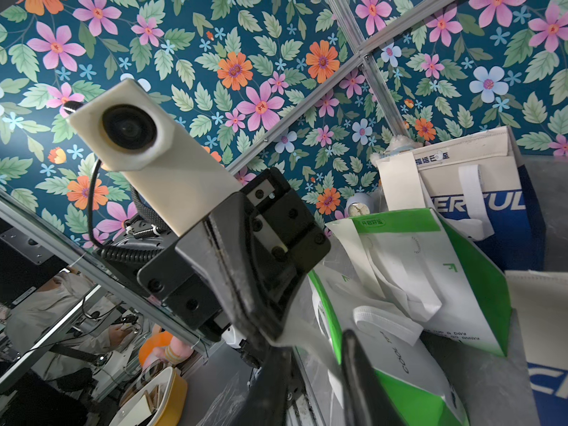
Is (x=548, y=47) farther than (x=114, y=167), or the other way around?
(x=548, y=47)

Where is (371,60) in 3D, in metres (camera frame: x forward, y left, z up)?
(0.755, -0.291, 0.472)

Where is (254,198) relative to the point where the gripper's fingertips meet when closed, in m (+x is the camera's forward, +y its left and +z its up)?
(0.072, 0.031, 0.058)

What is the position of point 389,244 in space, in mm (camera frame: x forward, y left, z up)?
(313, -146, -40)

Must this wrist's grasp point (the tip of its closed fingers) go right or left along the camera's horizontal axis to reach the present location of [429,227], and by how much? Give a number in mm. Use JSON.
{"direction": "right", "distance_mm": 158}

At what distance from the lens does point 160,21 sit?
66.2 centimetres

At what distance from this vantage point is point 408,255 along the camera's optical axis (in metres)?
0.291

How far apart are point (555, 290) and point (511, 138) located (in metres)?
0.209

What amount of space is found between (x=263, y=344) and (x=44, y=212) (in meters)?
0.908

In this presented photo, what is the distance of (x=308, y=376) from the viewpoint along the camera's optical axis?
1.769 feet

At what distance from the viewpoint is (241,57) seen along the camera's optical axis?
28.29 inches

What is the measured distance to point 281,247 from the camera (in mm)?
157

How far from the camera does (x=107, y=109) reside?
0.121 m

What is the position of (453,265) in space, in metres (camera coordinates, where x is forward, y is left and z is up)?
(0.265, -0.202, -0.058)

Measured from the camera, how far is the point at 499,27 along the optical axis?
418mm

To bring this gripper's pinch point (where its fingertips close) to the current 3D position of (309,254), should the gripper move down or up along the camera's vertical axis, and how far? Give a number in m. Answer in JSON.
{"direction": "up", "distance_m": 0.022}

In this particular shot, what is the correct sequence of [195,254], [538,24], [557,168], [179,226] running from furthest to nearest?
[557,168], [538,24], [179,226], [195,254]

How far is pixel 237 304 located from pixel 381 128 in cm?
90.8

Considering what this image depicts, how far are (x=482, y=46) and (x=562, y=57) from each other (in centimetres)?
14.3

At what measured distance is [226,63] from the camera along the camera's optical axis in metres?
0.716

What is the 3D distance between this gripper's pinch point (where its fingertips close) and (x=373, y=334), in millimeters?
211

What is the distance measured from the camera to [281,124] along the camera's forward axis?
0.769m

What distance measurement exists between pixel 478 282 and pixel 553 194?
13.24 inches

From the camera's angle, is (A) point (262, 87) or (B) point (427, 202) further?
(A) point (262, 87)

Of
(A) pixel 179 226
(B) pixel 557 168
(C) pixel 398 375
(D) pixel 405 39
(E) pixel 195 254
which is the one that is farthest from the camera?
(D) pixel 405 39

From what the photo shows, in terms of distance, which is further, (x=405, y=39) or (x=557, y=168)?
(x=405, y=39)

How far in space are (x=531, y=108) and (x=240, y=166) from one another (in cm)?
75.3
